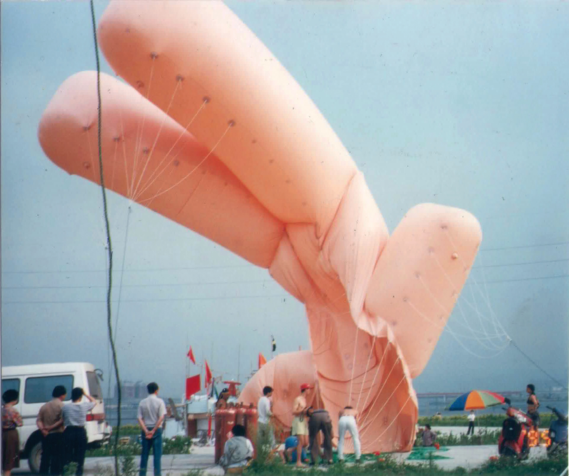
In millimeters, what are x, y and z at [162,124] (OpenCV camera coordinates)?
(-1818, -1697, 11586)

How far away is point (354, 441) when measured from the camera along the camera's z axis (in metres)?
10.5

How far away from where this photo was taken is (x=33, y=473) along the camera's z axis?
32.5ft

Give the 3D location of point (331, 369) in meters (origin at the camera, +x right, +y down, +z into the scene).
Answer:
(0.76, 2.13, 12.56)

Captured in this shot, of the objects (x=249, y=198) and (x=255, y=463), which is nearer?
(x=255, y=463)

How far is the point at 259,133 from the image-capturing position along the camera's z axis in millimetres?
10688

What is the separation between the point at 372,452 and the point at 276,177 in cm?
453

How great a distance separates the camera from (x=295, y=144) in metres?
11.0

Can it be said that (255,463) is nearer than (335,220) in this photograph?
Yes

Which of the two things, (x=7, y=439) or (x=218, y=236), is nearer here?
(x=7, y=439)

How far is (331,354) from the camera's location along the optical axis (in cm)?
1264

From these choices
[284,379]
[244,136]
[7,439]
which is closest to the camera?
[7,439]

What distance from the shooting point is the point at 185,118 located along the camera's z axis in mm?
10547

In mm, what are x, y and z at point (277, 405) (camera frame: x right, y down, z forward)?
(-127, 2912, 13500)

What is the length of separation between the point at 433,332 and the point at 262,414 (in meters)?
2.97

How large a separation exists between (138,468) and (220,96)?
15.9 feet

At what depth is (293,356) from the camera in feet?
44.6

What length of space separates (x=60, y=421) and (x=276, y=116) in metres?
4.84

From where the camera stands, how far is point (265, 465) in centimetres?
910

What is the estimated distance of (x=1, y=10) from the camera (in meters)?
10.2

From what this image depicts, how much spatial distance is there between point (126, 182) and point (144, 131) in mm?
873

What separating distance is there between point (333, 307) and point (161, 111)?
13.6ft

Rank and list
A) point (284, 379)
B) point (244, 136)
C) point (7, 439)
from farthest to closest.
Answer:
point (284, 379), point (244, 136), point (7, 439)
